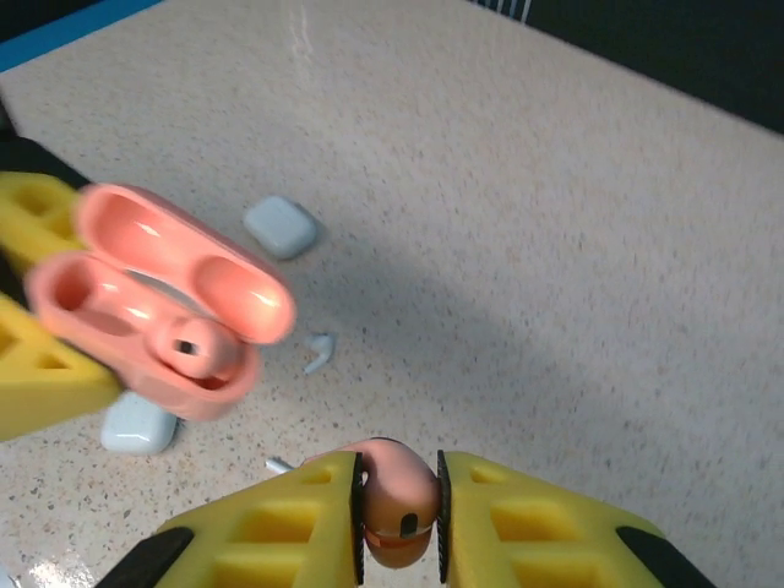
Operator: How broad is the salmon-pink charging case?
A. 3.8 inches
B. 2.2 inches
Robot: B
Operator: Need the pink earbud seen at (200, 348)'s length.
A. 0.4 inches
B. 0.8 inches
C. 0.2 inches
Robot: B
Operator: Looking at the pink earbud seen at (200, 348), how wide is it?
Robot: 0.6 inches
